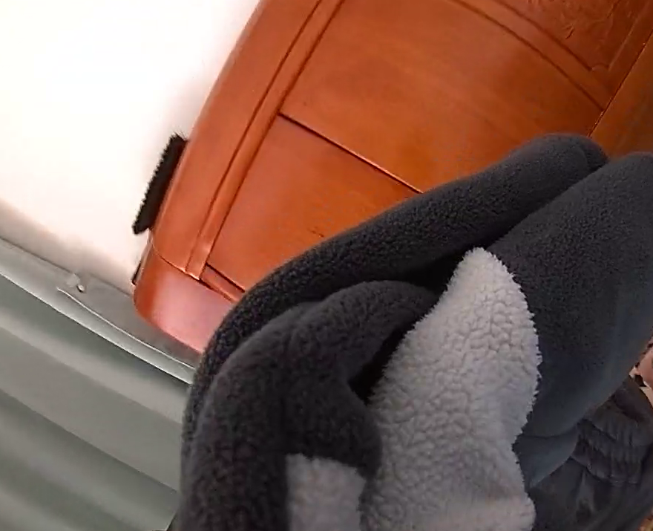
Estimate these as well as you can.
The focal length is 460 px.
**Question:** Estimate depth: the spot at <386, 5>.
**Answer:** Roughly 56.9 cm.

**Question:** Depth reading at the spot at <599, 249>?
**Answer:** Roughly 8.4 cm.

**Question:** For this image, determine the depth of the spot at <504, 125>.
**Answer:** Roughly 59.3 cm.

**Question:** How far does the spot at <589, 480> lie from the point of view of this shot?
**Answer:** Roughly 24.3 cm.

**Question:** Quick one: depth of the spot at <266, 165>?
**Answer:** Roughly 66.5 cm.

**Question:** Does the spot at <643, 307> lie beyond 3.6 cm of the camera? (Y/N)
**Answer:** Y.

